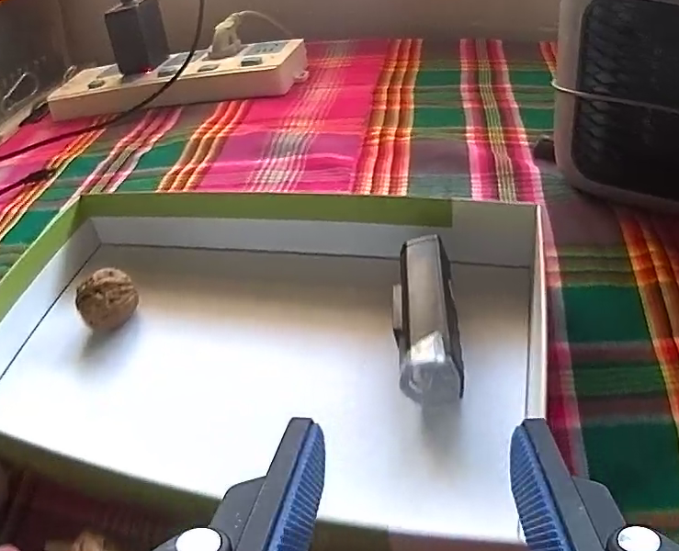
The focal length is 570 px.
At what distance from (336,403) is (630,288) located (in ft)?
0.46

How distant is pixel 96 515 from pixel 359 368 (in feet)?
0.38

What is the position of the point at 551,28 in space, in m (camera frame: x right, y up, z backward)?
(0.206, 0.250, -0.499)

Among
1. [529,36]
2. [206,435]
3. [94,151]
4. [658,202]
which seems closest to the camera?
[206,435]

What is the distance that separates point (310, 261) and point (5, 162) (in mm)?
362

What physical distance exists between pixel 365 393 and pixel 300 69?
350 millimetres

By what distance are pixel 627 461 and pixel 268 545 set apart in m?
0.14

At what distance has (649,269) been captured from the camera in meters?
0.23

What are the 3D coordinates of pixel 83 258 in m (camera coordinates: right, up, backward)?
(-0.145, 0.010, -0.295)

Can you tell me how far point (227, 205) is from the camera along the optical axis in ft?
0.88

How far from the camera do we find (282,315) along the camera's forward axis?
0.24 meters

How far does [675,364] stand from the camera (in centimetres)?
19.3

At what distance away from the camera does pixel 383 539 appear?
0.436 ft

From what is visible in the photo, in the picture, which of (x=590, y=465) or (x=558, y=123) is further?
(x=558, y=123)

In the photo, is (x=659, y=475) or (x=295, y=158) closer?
(x=659, y=475)

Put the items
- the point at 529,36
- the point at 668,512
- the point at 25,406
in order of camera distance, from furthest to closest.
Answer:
the point at 529,36 > the point at 25,406 > the point at 668,512

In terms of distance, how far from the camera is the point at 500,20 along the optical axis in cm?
51.0

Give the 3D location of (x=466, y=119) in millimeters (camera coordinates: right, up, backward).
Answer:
(85, 108, -371)

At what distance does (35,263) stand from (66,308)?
0.03 metres

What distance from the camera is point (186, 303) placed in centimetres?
25.9

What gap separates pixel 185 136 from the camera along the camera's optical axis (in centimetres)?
40.3

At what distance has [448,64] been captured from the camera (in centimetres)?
45.7

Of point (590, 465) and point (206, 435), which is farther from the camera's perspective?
point (206, 435)
